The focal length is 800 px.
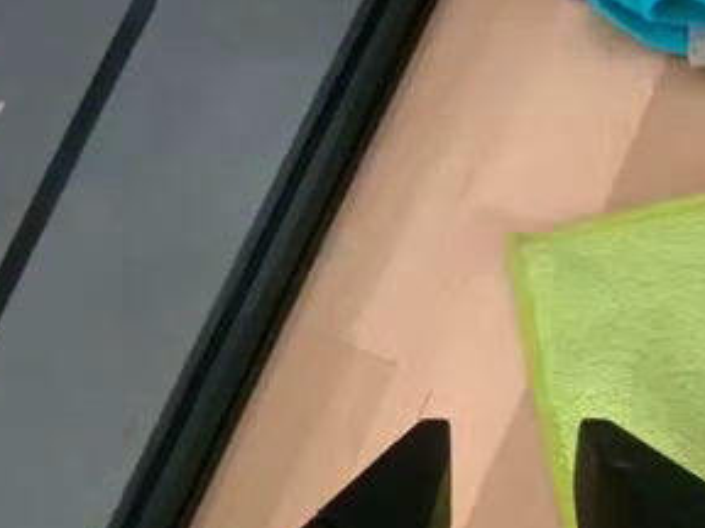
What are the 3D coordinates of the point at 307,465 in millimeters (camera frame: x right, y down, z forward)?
(-16, 74, 288)

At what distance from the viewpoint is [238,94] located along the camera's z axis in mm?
1577

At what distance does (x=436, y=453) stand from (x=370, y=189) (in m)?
0.231

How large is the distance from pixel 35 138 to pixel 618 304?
1.744 m

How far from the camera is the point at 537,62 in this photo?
0.992 ft

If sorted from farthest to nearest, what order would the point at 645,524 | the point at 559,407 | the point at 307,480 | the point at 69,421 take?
1. the point at 69,421
2. the point at 307,480
3. the point at 559,407
4. the point at 645,524

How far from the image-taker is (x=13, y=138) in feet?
6.023

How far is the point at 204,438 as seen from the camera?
303 mm

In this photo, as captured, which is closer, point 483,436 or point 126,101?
point 483,436

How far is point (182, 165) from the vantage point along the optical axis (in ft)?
5.187

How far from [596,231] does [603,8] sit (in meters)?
0.081

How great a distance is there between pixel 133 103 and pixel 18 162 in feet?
1.004

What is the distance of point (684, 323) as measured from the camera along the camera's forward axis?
0.799 feet

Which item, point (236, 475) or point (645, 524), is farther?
point (236, 475)

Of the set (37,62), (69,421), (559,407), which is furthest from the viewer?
(37,62)

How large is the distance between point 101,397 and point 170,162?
464 mm

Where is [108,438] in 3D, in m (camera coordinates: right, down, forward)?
(-0.427, 0.312, 1.437)

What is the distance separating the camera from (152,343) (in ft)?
4.806

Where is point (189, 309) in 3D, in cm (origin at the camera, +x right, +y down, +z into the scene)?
(-28.5, 8.4, 145.3)

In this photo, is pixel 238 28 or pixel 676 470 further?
pixel 238 28

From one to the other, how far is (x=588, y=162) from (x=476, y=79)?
61mm

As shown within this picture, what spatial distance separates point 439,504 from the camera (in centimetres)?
8.2

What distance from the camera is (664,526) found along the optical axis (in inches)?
2.73
